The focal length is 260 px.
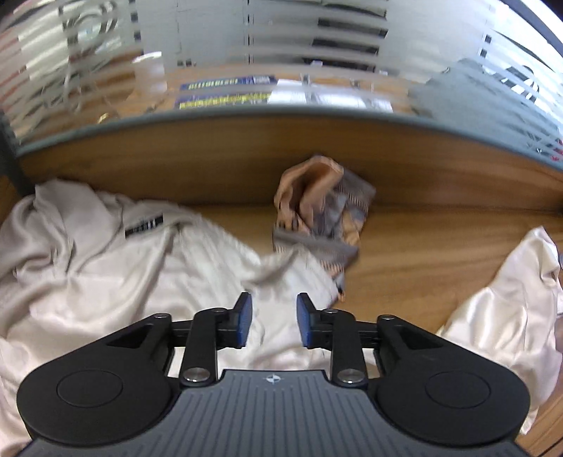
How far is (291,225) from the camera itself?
277 millimetres

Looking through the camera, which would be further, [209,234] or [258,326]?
[209,234]

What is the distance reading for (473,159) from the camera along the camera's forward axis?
0.29m

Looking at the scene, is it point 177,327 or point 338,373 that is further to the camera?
point 177,327

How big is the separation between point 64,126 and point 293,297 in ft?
1.14

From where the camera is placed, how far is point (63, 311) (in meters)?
0.19

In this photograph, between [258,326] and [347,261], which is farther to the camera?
[347,261]

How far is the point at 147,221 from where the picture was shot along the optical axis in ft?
1.01

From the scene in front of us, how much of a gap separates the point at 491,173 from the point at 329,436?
45.2 cm

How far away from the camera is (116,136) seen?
0.791 feet

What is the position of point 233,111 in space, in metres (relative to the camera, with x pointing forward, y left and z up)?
(0.240, 0.043, 0.125)

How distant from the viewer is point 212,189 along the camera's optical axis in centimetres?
32.1

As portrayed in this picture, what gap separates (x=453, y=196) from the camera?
0.35 meters

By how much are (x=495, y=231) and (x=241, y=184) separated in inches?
17.26

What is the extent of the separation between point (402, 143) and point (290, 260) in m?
0.19

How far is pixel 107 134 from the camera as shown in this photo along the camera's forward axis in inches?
9.32

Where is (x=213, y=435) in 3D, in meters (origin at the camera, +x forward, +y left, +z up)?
(0.039, 0.012, -0.039)

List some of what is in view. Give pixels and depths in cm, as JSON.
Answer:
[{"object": "rumpled shirt", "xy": [106, 281], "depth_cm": 23.0}]
